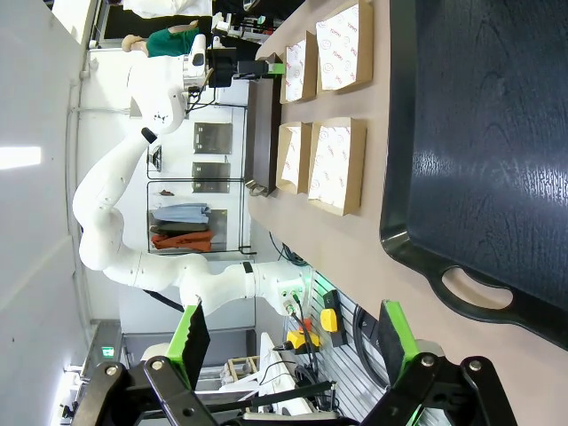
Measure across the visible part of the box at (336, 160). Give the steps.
Physical size ≈ 14.9 cm
Edges: (333, 213), (340, 117)
Size in pixels = √((340 - 333)² + (213 - 117)²) = 96 px
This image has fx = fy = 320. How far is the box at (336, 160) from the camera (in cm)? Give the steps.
Depth = focal length · physical size / size in pixels = 320 · 14.9 / 96 = 49.7 cm
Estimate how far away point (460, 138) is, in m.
0.28
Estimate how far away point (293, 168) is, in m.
0.68
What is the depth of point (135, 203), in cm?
381.8
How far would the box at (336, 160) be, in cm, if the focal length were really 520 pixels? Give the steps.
Depth = focal length · physical size / size in pixels = 520 · 14.9 / 96 = 80.7 cm
